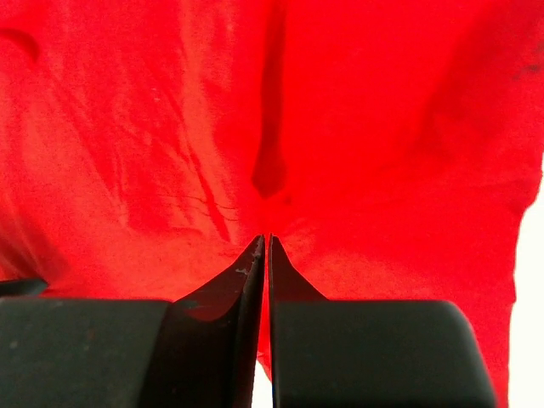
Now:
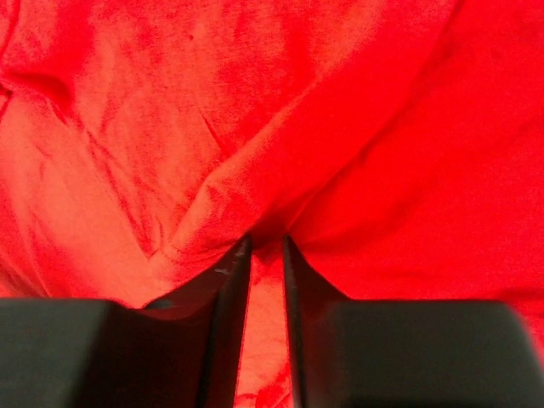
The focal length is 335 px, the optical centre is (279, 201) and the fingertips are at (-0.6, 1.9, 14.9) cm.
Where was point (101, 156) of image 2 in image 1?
[66, 100]
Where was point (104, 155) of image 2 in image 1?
[68, 99]
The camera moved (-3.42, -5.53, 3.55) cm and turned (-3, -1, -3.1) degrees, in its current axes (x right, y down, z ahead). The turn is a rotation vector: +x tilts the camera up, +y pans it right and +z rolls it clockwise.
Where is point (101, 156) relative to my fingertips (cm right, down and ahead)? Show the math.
Same point in image 1: (66, 100)
Lens distortion: small
Corrected for the turn = (66, 100) rotated by (3, 1, 3.1) degrees = (77, 70)
Shift in y = 70 − 156 = -86 px
Pixels from centre = 70 − 201 = -131 px
Depth = (focal length × move down − pixels from centre × move ahead) ÷ shift = (335 × (-5.53) − (-131) × 3.55) ÷ (-86) = (-1852.55 − (-465.05)) ÷ (-86) = -1387.5 ÷ (-86) = 16.1 cm
Right of the camera = (x − centre x) × depth ÷ focal length = (101 − 279) × 16.1 ÷ 335 = -8.6 cm
Down from the camera = (y − centre y) × depth ÷ focal length = (156 − 201) × 16.1 ÷ 335 = -2.2 cm
Offset = (right, down, depth) − fingertips = (-8.6, -2.2, 16.1) − (-0.6, 1.9, 14.9) = (-8.0, -4.1, 1.2) cm
Between the fingers? no
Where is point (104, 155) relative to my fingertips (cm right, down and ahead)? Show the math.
Same point in image 1: (68, 99)
Lens distortion: small
Corrected for the turn = (68, 99) rotated by (3, 1, 3.1) degrees = (79, 69)
Shift in y = 69 − 155 = -86 px
Pixels from centre = 69 − 201 = -132 px
Depth = (focal length × move down − pixels from centre × move ahead) ÷ shift = (335 × (-5.53) − (-132) × 3.55) ÷ (-86) = (-1852.55 − (-468.6)) ÷ (-86) = -1383.95 ÷ (-86) = 16.1 cm
Right of the camera = (x − centre x) × depth ÷ focal length = (104 − 279) × 16.1 ÷ 335 = -8.4 cm
Down from the camera = (y − centre y) × depth ÷ focal length = (155 − 201) × 16.1 ÷ 335 = -2.2 cm
Offset = (right, down, depth) − fingertips = (-8.4, -2.2, 16.1) − (-0.6, 1.9, 14.9) = (-7.8, -4.1, 1.2) cm
Between the fingers? no
